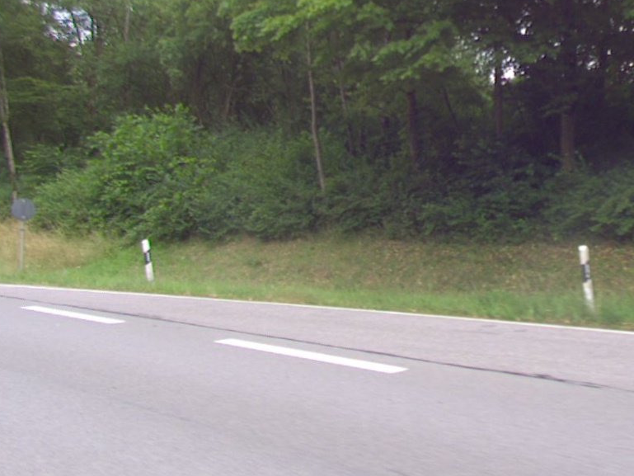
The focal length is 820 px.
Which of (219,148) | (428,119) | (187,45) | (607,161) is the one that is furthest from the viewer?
(219,148)

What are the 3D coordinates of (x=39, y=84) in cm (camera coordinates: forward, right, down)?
(3894, -1187, -661)

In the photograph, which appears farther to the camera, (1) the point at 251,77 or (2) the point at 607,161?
(1) the point at 251,77

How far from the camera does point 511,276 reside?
53.1ft

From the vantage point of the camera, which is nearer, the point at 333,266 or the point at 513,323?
the point at 513,323

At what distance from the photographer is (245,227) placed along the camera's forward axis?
75.2 feet

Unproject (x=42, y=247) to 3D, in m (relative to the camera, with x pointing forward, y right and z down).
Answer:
(27.68, -8.30, 0.25)

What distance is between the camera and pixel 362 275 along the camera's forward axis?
60.7 ft

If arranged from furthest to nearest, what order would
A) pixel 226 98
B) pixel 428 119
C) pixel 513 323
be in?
pixel 226 98 > pixel 428 119 > pixel 513 323

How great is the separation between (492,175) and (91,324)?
10.4 meters

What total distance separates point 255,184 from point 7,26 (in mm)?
16529

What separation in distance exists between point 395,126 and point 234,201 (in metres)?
5.39

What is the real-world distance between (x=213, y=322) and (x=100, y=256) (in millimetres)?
15481

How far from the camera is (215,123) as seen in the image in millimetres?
35849

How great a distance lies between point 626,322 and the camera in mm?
10081

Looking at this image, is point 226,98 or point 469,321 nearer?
point 469,321

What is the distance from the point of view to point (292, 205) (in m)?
22.1

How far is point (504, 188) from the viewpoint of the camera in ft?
59.1

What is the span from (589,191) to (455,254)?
331cm

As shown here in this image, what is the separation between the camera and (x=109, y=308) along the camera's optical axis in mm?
14537

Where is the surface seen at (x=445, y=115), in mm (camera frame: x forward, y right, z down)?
(26432, 4192, -3896)

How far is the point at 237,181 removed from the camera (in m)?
23.6

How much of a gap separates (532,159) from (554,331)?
922 cm
